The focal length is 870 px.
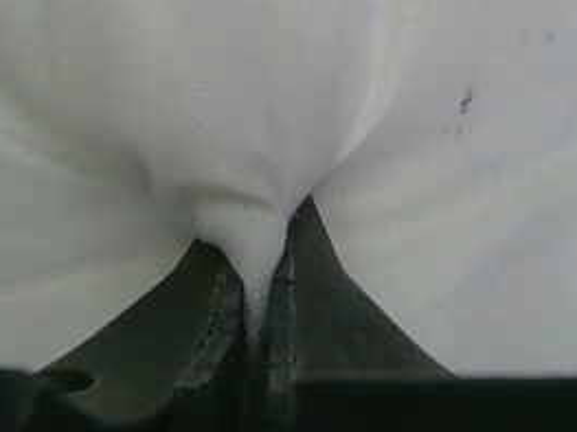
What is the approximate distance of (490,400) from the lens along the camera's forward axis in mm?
34

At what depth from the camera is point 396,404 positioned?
3.4 cm

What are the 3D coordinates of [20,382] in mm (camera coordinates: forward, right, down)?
(36, -11, 7)

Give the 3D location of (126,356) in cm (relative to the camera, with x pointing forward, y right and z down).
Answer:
(8.4, -1.5, 1.3)

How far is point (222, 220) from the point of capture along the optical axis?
0.428ft

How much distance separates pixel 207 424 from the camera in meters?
0.067

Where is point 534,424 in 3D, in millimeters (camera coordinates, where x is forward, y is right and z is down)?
(34, 9, 8)

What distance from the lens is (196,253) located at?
116 mm

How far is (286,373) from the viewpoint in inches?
3.10

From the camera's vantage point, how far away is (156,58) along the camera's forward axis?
132mm

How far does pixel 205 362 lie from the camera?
0.269 ft

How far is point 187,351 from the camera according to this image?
0.086m
